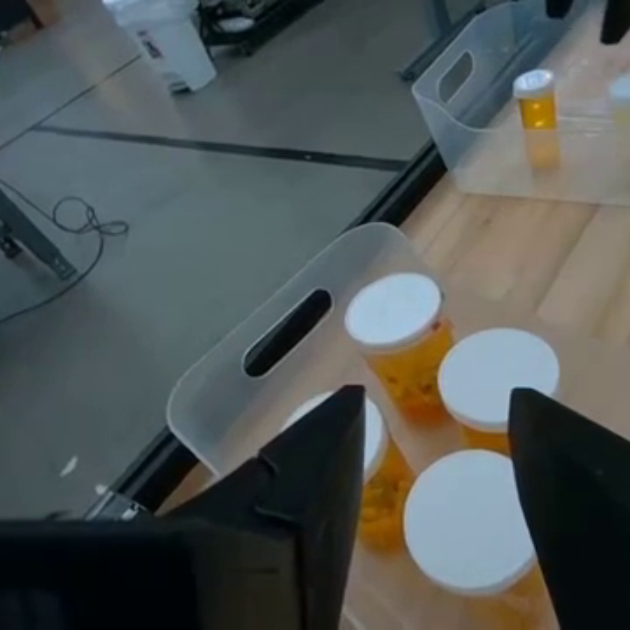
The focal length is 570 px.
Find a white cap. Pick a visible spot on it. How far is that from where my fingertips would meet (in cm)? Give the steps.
Where the fingertips would meet: at (448, 419), depth ≈ 11.0 cm
White cap: at (468, 534), depth ≈ 18.1 cm
Ahead = object depth - fingertip depth = 18.1 - 11.0 = 7.1 cm
Right of the fingertips ≈ 1.3 cm
Down from the fingertips ≈ 5.0 cm
Straight-line distance = √(ahead² + right² + down²) = √(7.1² + 1.3² + 5.0²) = 8.8 cm
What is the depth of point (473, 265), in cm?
37.1
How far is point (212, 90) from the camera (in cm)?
358.5
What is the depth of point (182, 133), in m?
3.221
